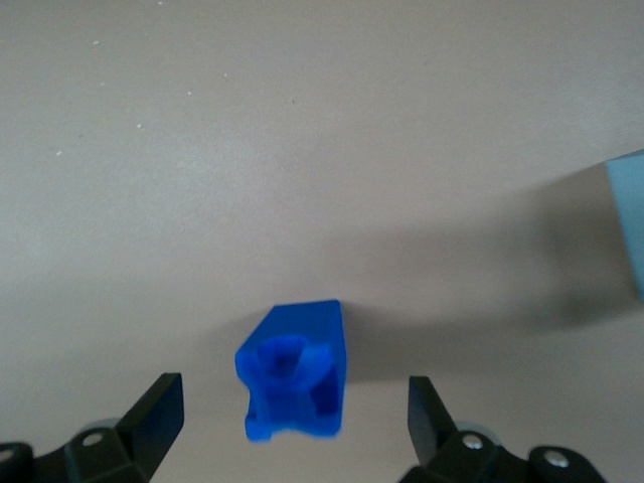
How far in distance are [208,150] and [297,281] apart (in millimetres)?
103

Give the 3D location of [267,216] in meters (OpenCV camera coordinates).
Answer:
(-0.039, -0.016, 0.253)

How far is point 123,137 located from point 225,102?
75 mm

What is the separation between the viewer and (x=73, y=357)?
276mm

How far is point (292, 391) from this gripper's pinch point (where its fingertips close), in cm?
1.9

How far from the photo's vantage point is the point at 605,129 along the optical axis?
0.747ft

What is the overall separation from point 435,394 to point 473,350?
13.8 centimetres

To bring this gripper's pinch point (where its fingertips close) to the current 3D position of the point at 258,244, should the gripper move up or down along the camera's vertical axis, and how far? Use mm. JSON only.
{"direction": "up", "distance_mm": 52}

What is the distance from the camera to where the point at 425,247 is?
245 mm

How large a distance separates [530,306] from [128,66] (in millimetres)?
302

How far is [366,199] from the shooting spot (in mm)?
245

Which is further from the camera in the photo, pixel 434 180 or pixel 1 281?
pixel 1 281

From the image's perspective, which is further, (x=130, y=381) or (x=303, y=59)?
(x=130, y=381)

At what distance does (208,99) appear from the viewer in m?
0.250

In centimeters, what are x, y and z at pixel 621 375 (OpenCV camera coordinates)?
(18.5, 8.4, 24.0)

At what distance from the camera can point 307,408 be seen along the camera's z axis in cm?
16.8

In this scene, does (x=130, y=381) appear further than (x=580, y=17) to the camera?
Yes

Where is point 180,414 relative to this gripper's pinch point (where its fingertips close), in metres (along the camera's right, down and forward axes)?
(-0.042, 0.008, -0.017)

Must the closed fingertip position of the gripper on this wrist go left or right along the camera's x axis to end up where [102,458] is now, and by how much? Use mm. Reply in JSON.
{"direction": "left", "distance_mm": 42}

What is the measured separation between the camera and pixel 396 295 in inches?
9.81

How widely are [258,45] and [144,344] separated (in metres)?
0.215

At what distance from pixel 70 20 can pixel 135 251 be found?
0.518 ft

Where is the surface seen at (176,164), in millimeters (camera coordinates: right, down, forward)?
(-99, -51, 256)

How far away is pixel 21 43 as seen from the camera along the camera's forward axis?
0.851ft

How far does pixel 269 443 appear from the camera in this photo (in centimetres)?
26.8
